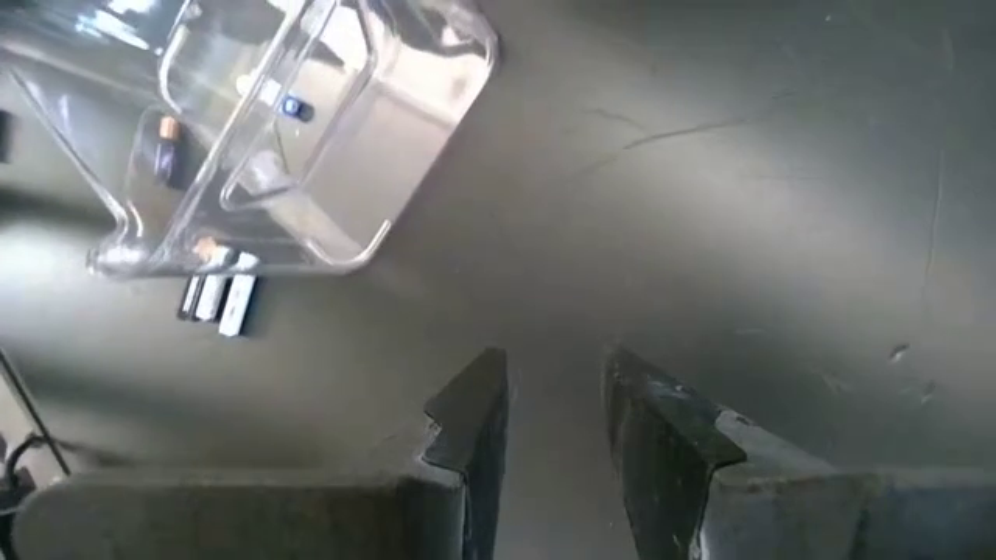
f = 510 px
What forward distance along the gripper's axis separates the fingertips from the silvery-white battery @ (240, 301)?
0.162 meters

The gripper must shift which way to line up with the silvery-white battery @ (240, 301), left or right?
left

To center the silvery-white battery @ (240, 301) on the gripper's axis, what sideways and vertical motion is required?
0.157 meters to the left / 0.050 meters down

